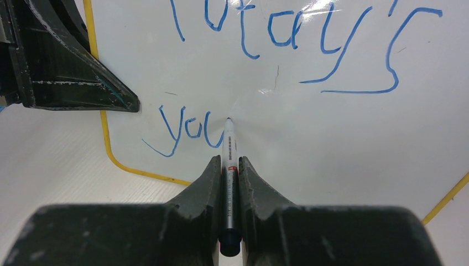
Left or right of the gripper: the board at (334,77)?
Right
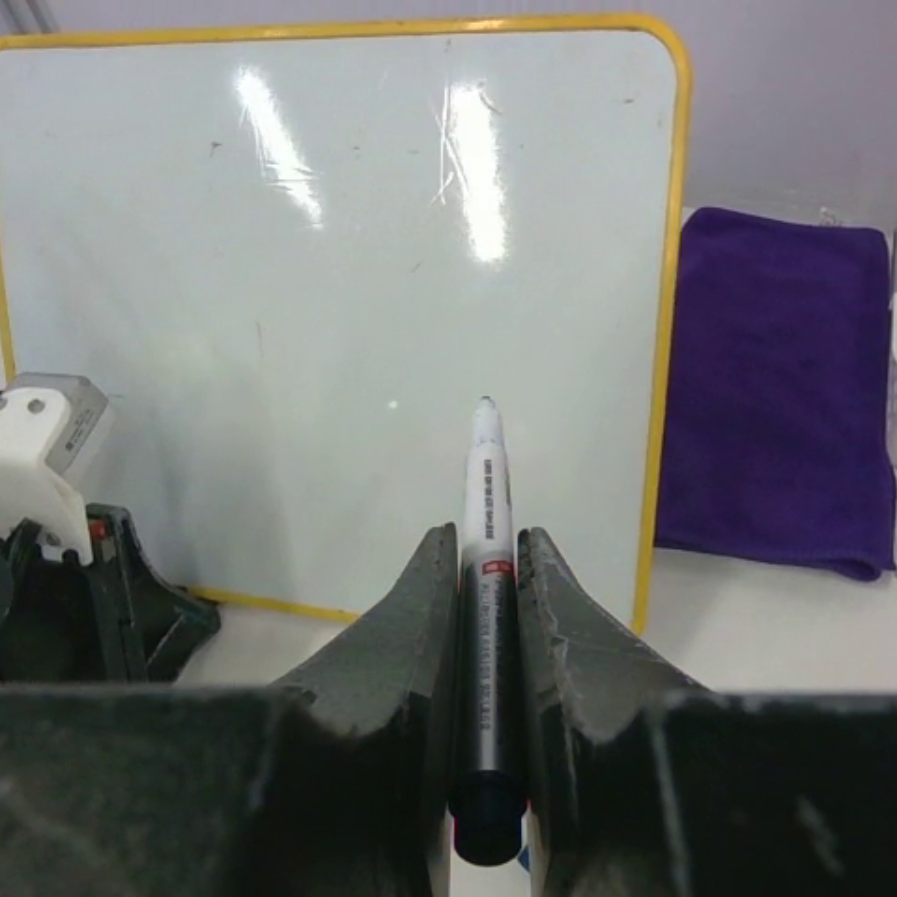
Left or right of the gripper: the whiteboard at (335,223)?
Left
